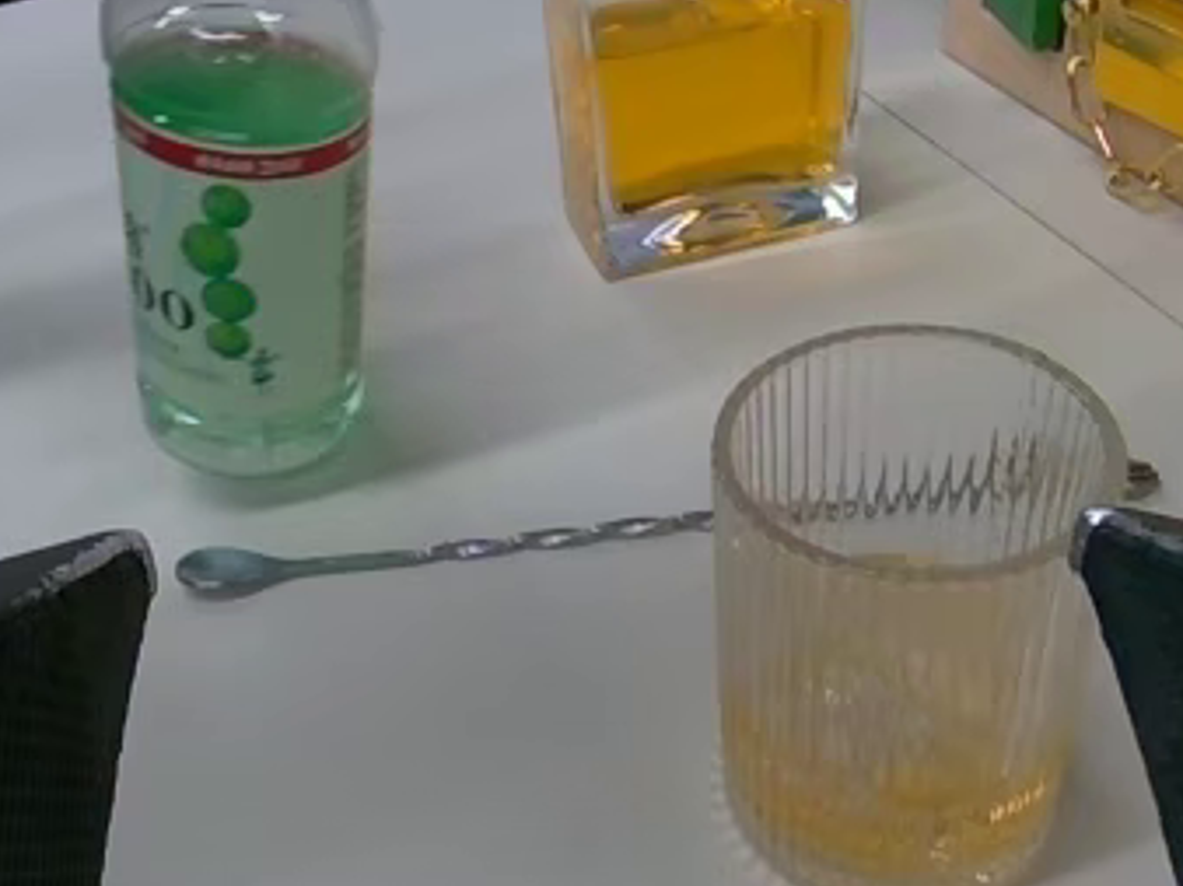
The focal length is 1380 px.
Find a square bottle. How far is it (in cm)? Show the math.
Location: (719, 82)
Opposite edges: (548, 32), (858, 4)
Apparent size = sqrt((858 - 548)^2 + (32 - 4)^2) = 311 px
Physical size ≈ 9.5 cm
Distance = focal length * physical size / apparent size = 1380 * 9.5 / 311 = 42.2 cm
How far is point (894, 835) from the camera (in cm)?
25.8
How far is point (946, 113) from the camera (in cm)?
50.7
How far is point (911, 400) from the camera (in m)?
0.266
